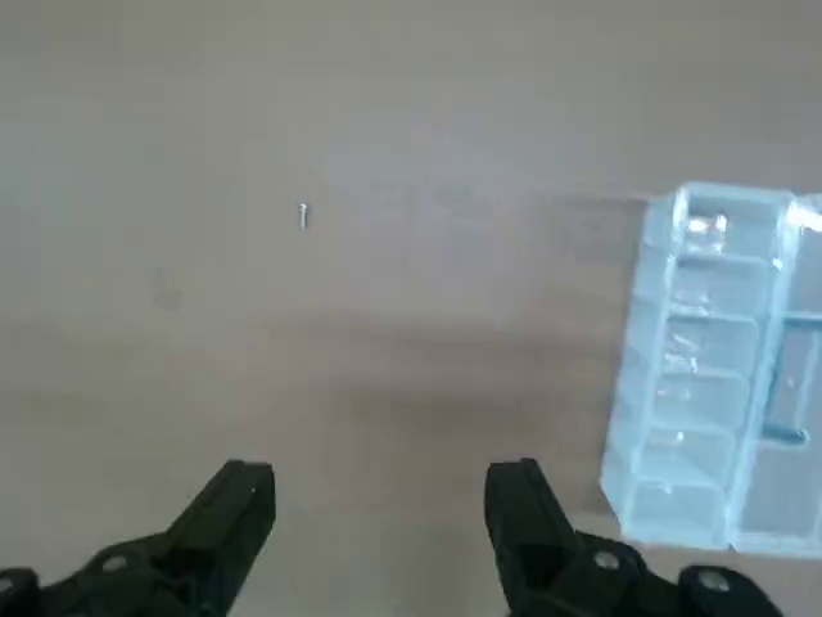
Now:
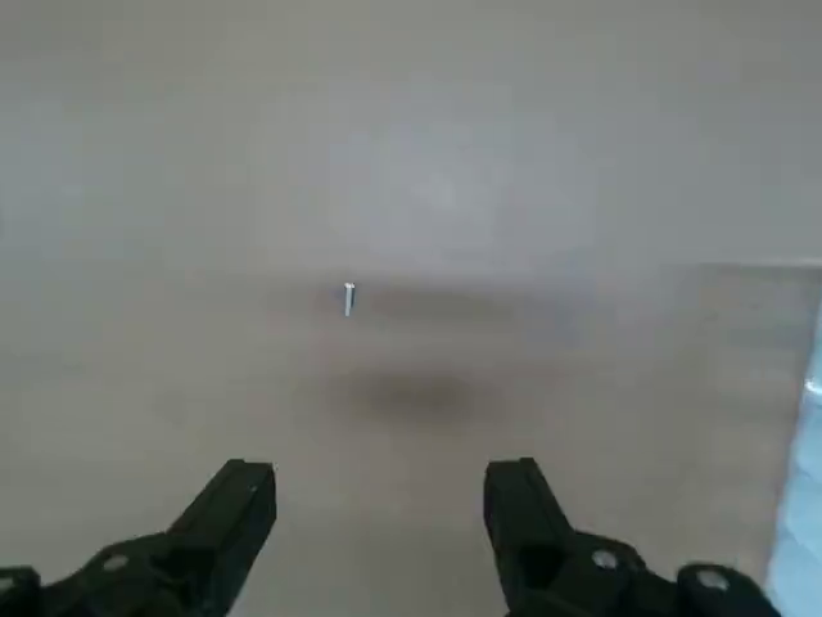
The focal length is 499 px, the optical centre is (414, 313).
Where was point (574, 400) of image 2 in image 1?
[467, 293]
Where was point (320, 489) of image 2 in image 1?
[281, 359]
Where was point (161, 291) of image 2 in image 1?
[167, 207]
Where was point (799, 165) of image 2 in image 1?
[622, 124]
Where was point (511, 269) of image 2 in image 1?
[420, 195]
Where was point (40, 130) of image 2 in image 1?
[82, 87]
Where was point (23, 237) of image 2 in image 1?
[67, 166]
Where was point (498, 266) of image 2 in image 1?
[411, 193]
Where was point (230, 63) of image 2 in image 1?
[221, 43]
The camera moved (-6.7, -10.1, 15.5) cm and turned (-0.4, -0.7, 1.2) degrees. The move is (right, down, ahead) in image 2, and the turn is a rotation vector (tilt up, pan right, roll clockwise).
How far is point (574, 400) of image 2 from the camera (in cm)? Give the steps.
Same point in image 1: (467, 293)
Lens distortion: small
Corrected for the turn = (467, 293) rotated by (0.4, 0.7, -1.2) degrees = (473, 288)
Shift in y = 288 - 400 = -112 px
Pixels from centre = 288 - 313 = -25 px
Depth = (focal length × move down - pixels from centre × move ahead) / shift = (499 × (-10.1) - (-25) × 15.5) / (-112) = (-5039.9 - (-387.5)) / (-112) = -4652.4 / (-112) = 41.5 cm
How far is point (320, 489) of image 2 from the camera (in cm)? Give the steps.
Same point in image 1: (281, 359)
Lens distortion: small
Corrected for the turn = (281, 359) rotated by (0.4, 0.7, -1.2) degrees = (289, 358)
Shift in y = 358 - 489 = -131 px
Pixels from centre = 358 - 313 = 45 px
Depth = (focal length × move down - pixels from centre × move ahead) / shift = (499 × (-10.1) - 45 × 15.5) / (-131) = (-5039.9 - 697.5) / (-131) = -5737.4 / (-131) = 43.8 cm
